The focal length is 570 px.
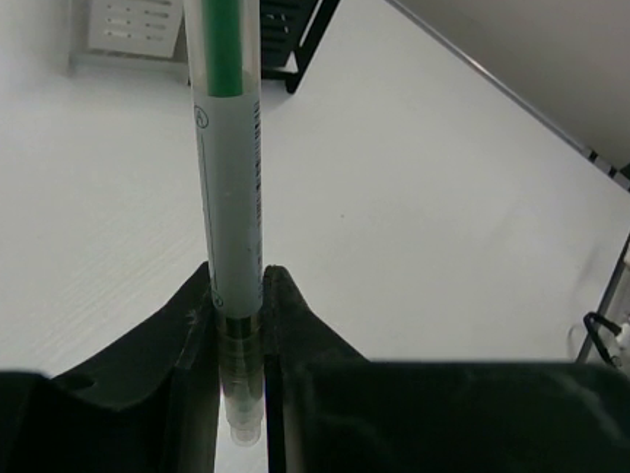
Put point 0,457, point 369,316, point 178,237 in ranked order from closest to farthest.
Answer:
point 0,457 < point 178,237 < point 369,316

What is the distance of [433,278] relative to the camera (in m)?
0.514

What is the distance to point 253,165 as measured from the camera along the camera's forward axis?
0.090m

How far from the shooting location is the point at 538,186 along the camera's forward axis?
0.634 m

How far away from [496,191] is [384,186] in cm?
13.3

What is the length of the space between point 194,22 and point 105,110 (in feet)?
1.439

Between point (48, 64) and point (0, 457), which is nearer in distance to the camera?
point (0, 457)

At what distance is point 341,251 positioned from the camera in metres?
0.492

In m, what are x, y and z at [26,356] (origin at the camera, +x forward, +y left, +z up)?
(0.354, 0.186, -0.078)

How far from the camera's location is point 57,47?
486mm

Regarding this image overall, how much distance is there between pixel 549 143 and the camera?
2.242 feet

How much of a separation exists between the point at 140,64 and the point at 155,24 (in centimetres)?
5.3

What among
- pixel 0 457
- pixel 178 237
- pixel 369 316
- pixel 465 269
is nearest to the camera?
pixel 0 457

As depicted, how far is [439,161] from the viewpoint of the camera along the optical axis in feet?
1.956

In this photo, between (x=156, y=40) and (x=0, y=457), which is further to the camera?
(x=156, y=40)

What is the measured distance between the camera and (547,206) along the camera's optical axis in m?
0.622

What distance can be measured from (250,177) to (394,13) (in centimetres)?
68.0

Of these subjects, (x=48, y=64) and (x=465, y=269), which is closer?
(x=48, y=64)

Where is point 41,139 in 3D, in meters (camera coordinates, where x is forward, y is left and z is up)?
(0.435, 0.219, 0.078)

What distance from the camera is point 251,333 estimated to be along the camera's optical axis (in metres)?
0.116

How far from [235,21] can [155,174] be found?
1.332 feet

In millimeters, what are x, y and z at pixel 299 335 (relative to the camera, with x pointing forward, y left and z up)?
(96, 3, -16)

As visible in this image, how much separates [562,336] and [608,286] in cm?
10.0
